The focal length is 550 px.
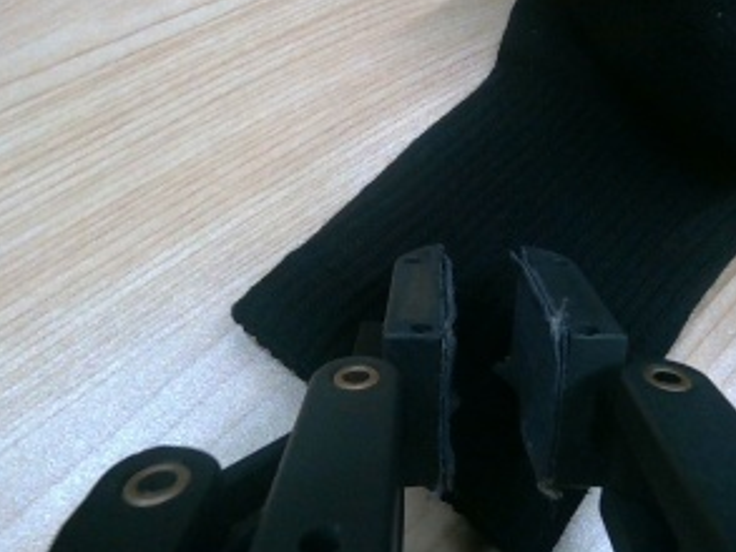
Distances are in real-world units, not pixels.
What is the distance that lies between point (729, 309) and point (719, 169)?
0.032 meters

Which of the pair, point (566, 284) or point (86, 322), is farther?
point (86, 322)

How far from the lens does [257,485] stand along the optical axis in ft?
0.211

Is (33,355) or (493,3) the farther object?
(493,3)

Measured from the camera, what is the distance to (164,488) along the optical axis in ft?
0.201

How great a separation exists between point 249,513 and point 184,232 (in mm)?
80

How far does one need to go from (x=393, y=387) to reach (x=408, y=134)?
8.7cm

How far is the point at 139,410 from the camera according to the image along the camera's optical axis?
0.111 meters

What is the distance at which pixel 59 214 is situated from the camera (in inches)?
5.19

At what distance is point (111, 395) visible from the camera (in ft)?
0.370

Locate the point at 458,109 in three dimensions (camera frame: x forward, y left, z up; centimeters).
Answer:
(12.9, -2.2, 4.0)

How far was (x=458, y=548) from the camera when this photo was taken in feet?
0.290

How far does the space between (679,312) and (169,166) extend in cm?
11.8

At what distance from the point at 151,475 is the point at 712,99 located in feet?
0.397

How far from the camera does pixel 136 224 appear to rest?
13.0 centimetres

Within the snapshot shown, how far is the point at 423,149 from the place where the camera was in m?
0.119

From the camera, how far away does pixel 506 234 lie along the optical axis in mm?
107

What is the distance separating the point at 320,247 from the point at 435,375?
4.5cm

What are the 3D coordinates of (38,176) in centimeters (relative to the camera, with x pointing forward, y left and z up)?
(13.7, 7.7, 2.3)

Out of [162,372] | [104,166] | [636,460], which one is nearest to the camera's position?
[636,460]

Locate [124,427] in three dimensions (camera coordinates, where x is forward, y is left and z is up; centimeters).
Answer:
(11.0, 4.6, -2.9)

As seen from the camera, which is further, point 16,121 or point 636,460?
point 16,121

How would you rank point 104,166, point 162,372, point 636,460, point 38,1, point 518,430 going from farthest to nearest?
point 38,1 → point 104,166 → point 162,372 → point 518,430 → point 636,460
